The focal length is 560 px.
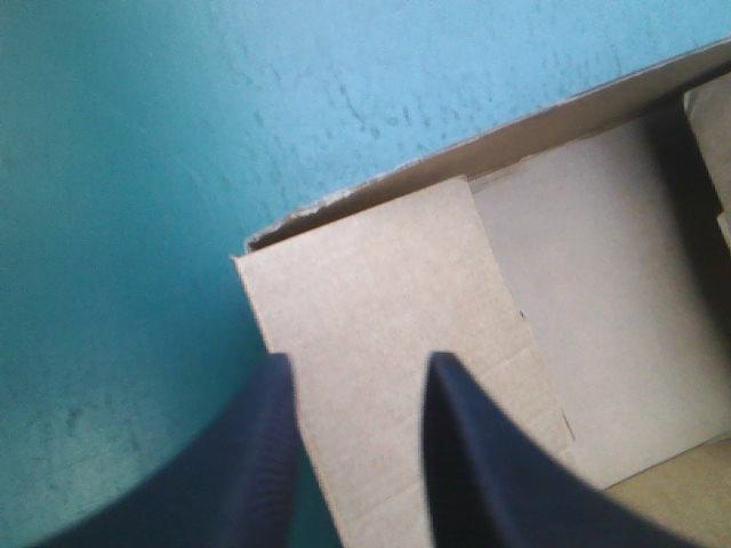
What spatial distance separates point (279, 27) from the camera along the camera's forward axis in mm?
311

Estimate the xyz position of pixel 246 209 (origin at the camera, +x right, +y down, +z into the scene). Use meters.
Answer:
(-0.062, -0.020, 0.306)

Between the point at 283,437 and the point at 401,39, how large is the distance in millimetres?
267

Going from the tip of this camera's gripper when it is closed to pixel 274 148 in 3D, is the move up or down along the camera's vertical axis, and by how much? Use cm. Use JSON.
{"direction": "up", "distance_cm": 8.4}

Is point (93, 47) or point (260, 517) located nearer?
point (260, 517)

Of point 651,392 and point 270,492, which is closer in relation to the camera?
point 270,492

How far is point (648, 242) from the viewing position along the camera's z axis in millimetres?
324

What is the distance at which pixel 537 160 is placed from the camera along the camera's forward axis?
320mm

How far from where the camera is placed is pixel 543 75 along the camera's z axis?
0.32 metres

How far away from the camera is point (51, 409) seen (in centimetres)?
29.5

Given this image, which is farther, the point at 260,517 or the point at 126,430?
the point at 126,430

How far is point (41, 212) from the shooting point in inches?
11.71

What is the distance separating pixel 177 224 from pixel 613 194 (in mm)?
243

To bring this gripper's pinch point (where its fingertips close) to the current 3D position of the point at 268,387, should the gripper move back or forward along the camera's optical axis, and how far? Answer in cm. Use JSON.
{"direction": "back", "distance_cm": 2.2}

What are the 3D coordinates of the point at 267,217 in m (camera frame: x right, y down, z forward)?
(-0.051, -0.016, 0.307)

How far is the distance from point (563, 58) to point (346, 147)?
0.442 ft

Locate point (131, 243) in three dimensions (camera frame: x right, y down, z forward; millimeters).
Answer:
(-121, -1, 300)

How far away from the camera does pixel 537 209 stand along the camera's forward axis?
31.9cm

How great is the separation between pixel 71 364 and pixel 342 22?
23.3 cm

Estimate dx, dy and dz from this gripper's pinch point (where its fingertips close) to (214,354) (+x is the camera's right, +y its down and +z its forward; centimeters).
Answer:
(-8.0, 2.6, 18.1)

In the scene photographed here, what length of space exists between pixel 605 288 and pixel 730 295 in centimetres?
7.3

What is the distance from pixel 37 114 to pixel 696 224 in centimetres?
36.6

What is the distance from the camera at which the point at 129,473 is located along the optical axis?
297 millimetres

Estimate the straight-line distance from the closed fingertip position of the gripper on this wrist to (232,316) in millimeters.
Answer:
196

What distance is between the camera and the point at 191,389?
30.0 centimetres
